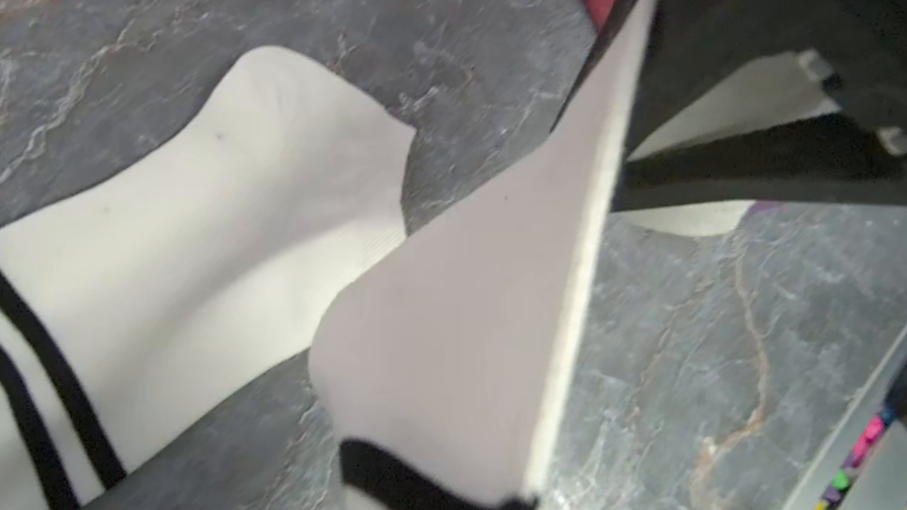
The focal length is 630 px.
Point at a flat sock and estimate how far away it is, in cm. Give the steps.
Location: (90, 323)
Edges: (18, 220), (174, 439)
Size in pixels = √((174 − 18)² + (439 − 220)²) = 269 px
True size ≈ 7.8 cm
Depth = focal length × true size ÷ size in pixels = 630 × 7.8 ÷ 269 = 18.3 cm
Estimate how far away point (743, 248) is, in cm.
26.8
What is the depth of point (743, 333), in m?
0.254
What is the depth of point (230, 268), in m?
0.202
